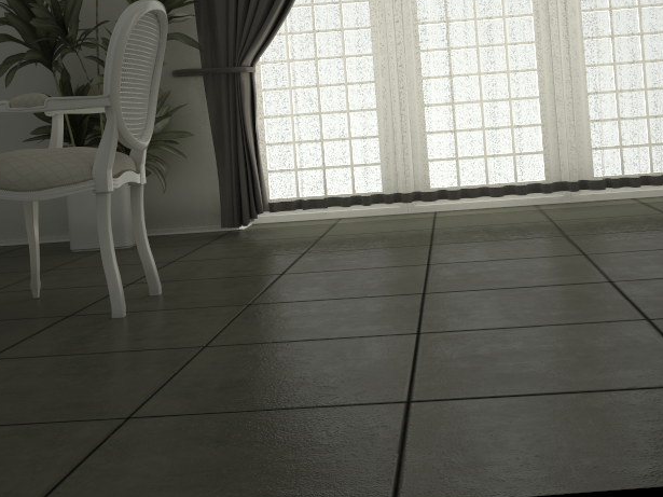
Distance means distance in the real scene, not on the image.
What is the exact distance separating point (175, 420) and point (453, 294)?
1.32 meters

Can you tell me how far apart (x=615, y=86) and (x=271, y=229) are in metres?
2.16

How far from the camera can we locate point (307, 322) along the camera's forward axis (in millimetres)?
2893

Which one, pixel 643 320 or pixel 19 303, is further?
pixel 19 303

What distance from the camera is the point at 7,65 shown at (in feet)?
17.0

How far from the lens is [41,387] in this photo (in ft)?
7.93

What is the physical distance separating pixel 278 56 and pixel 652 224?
236 cm

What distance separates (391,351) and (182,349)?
603 millimetres

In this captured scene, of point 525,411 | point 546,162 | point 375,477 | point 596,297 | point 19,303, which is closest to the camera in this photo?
point 375,477

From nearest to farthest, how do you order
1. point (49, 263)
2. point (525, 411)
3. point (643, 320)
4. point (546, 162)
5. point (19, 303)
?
1. point (525, 411)
2. point (643, 320)
3. point (19, 303)
4. point (49, 263)
5. point (546, 162)

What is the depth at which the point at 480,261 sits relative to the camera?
3.77 meters

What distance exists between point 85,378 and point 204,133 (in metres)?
3.40

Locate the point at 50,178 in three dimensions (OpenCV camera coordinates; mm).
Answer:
(-912, -231, 3164)

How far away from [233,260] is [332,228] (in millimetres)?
1121

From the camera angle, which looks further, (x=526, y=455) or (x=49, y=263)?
(x=49, y=263)

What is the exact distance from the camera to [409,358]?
2369 millimetres

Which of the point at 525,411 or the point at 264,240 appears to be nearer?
the point at 525,411

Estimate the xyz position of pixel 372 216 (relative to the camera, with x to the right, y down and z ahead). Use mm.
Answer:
(252, -198, 5893)

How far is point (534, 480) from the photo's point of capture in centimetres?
154

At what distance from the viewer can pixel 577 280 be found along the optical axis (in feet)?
10.4

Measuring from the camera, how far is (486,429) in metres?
1.80

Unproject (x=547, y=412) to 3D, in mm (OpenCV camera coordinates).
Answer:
(414, 312, 1865)

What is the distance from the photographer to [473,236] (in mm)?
4539
